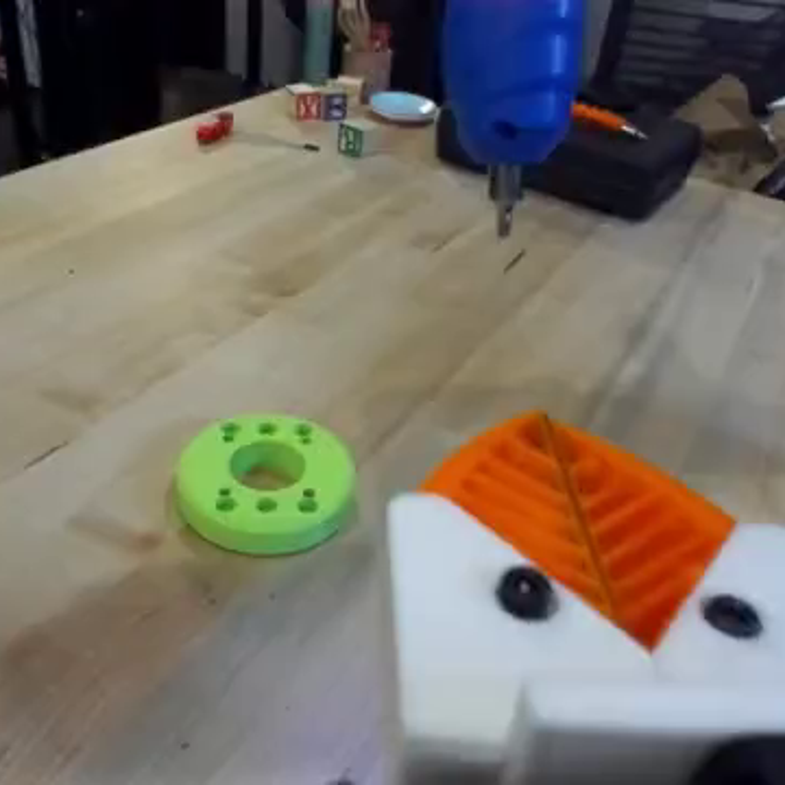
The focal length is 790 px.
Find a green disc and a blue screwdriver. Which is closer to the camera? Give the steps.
Green disc: at (264, 467), depth ≈ 41.9 cm
Blue screwdriver: at (513, 40), depth ≈ 23.7 cm
Depths: 23.7 < 41.9
Closer to the camera: blue screwdriver
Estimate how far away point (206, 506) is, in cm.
37.4
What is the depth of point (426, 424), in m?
0.47
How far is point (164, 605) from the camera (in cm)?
34.9
